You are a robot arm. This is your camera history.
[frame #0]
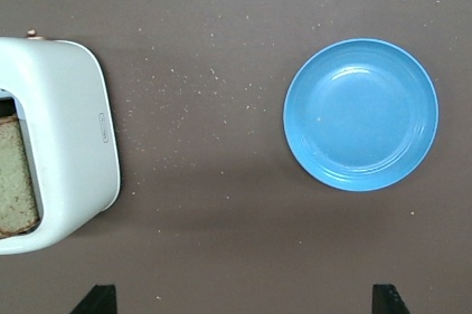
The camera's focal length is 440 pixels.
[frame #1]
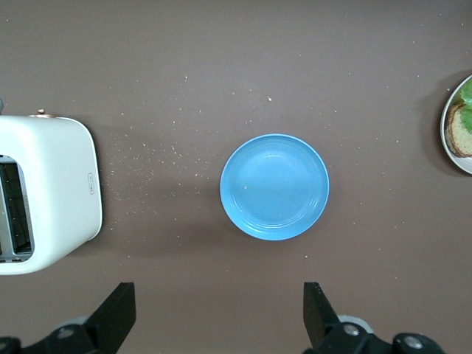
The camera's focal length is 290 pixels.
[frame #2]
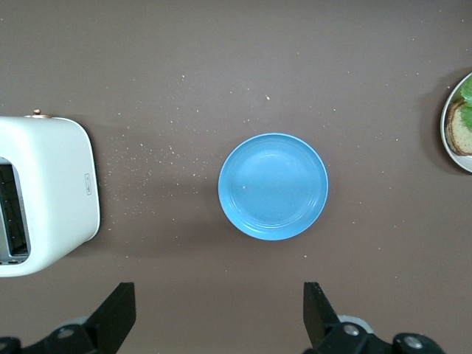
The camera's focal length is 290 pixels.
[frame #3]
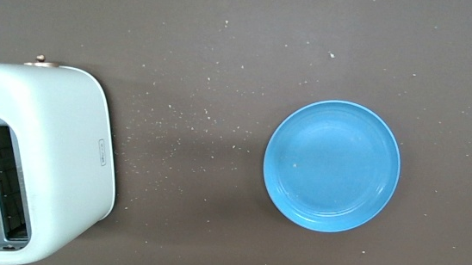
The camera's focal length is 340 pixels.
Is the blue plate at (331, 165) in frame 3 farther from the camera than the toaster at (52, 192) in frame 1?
Yes
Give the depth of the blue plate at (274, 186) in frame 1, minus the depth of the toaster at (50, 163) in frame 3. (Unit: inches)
7.1
